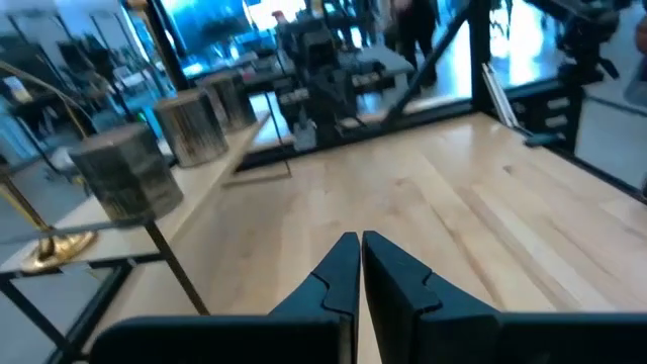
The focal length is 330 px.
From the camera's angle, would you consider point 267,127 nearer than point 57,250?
No

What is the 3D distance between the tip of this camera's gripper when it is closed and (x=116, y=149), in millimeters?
280

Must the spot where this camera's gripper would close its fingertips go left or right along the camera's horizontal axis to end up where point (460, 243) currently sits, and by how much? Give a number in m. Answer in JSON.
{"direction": "right", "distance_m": 0.160}

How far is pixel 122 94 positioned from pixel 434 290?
5.248 metres

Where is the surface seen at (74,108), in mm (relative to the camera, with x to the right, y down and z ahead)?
(-2974, -907, 3823)

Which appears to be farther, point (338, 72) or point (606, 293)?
point (338, 72)

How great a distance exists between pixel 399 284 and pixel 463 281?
0.335 m

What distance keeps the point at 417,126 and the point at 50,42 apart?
480.6 centimetres

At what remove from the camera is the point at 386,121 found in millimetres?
752

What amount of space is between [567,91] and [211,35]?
1022 mm

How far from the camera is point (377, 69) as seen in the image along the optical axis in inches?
21.77

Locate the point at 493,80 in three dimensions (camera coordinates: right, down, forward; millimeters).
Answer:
(358, -225, 695)

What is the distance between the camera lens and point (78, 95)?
3.940 meters

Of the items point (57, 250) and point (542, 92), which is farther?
point (542, 92)

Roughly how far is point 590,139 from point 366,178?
2221 mm

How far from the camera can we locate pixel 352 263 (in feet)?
0.261

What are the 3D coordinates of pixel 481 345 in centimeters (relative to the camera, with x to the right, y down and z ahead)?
(1.8, 1.8, 3.7)

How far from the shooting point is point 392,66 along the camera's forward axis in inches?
40.53

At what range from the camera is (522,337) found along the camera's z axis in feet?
0.115

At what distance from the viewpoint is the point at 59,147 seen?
3.890 metres

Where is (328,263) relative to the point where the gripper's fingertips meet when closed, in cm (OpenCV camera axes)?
(-1.0, 0.0, -3.0)

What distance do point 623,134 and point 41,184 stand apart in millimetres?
5621

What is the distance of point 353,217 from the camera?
514 mm

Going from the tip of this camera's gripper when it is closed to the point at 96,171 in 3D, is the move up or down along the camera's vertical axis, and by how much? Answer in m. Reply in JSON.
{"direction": "up", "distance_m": 0.032}

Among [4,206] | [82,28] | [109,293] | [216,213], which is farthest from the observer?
[82,28]

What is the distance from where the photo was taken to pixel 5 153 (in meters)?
3.687

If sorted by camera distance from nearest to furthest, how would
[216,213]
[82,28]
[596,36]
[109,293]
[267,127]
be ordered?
[109,293], [216,213], [596,36], [267,127], [82,28]
